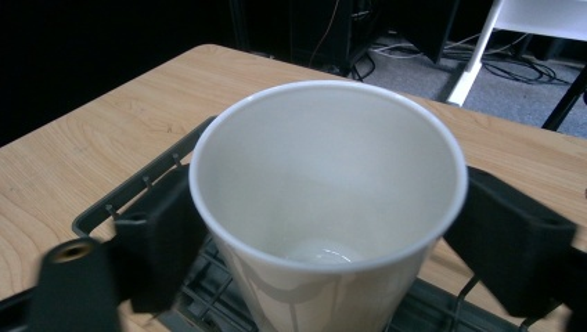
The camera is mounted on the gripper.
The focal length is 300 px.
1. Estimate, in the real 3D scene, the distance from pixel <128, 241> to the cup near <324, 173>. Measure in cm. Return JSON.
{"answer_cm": 7.3}
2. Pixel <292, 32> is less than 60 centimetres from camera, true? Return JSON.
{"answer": false}
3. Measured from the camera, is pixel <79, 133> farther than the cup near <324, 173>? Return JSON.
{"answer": true}
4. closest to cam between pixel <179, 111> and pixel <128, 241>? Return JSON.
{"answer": "pixel <128, 241>"}
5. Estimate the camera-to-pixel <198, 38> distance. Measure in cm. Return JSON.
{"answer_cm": 131.3}
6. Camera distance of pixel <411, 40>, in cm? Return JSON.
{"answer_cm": 166.3}
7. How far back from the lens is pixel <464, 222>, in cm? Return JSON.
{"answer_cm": 8.3}
